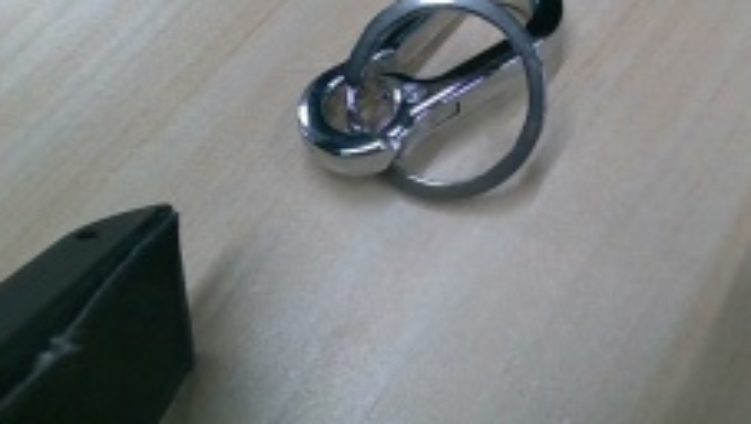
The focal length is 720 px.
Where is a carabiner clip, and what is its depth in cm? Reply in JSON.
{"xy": [392, 107], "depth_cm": 10.7}
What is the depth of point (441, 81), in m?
0.11
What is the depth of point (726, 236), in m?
0.10
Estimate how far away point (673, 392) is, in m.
0.10
